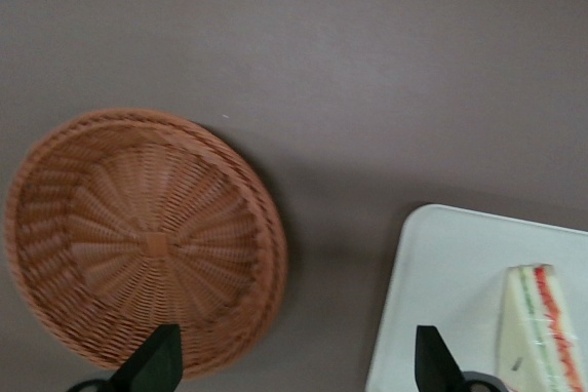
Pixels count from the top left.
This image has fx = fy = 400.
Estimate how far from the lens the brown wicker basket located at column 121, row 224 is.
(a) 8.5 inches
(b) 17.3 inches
b
